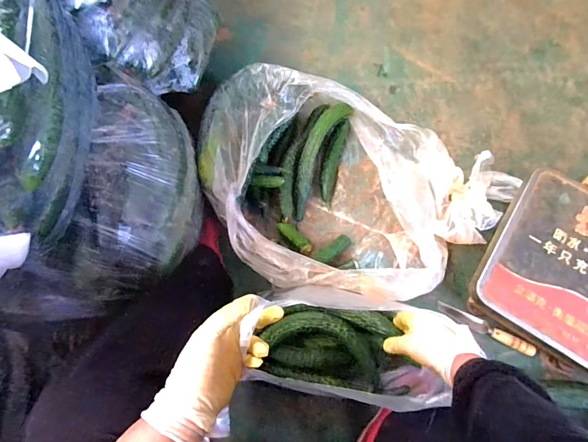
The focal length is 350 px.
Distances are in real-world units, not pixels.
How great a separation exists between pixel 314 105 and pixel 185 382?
2.277 ft

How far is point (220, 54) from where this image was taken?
1.003 m

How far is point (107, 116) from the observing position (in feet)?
1.805

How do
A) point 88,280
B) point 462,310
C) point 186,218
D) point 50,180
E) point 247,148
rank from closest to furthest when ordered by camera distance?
1. point 50,180
2. point 88,280
3. point 186,218
4. point 247,148
5. point 462,310

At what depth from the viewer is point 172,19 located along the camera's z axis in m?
0.644

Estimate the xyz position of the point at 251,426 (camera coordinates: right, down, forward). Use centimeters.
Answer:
(-8.5, 40.5, 68.7)

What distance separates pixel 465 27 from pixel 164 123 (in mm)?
906

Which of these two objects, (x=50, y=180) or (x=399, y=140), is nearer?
(x=50, y=180)

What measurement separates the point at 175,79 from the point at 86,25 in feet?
0.736

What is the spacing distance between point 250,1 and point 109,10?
65.8cm

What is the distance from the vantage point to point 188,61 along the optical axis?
2.249 feet

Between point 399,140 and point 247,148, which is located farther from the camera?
point 399,140

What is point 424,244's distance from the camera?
0.634 metres

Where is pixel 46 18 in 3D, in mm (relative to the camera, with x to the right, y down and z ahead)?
(-255, -208, 358)

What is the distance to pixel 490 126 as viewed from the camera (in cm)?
87.4

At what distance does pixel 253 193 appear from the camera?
2.660 ft

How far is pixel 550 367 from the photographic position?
73.3 centimetres

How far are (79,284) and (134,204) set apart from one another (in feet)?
0.445

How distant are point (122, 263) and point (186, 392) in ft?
0.872

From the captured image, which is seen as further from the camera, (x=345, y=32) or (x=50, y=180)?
(x=345, y=32)

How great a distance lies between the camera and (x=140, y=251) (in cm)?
53.3

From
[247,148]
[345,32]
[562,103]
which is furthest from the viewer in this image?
[345,32]

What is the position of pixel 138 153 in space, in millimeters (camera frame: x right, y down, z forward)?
(-238, -102, 531)
